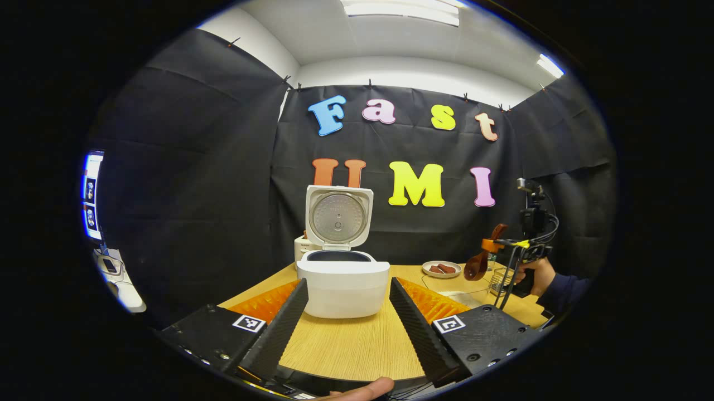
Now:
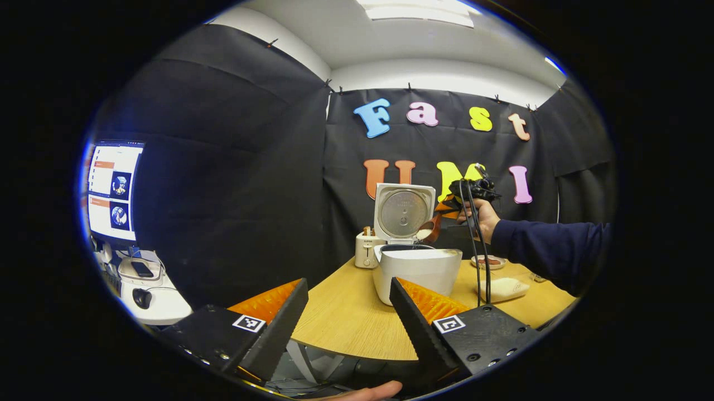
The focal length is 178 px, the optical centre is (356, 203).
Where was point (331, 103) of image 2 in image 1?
[287, 100]
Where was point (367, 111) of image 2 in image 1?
[321, 108]
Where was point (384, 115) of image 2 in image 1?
[339, 112]
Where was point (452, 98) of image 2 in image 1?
[414, 95]
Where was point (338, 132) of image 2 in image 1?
[290, 130]
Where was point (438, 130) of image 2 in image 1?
[395, 128]
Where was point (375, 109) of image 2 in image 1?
[330, 106]
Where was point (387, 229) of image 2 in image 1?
[320, 234]
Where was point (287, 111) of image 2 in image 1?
[238, 109]
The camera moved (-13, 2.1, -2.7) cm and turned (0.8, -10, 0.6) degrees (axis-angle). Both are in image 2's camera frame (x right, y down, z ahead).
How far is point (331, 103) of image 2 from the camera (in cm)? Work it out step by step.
In image 1: (287, 100)
Lens distortion: too large to triangulate
Depth ≈ 110.1 cm
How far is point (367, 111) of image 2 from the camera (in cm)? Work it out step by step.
In image 1: (321, 108)
Lens distortion: too large to triangulate
Depth ≈ 106.3 cm
